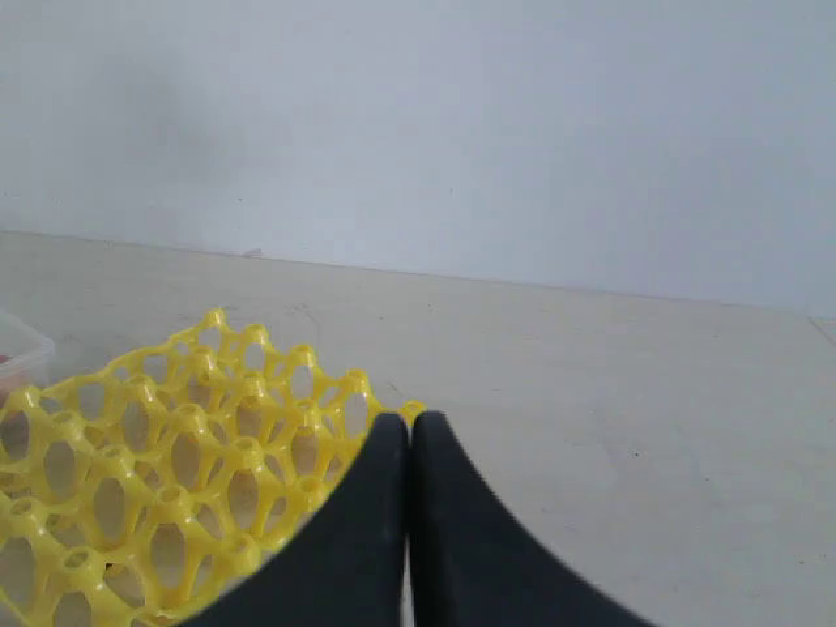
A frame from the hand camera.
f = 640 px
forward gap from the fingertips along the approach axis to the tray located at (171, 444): 0.235 m
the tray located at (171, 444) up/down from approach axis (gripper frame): down: 0.154 m
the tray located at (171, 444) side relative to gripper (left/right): left
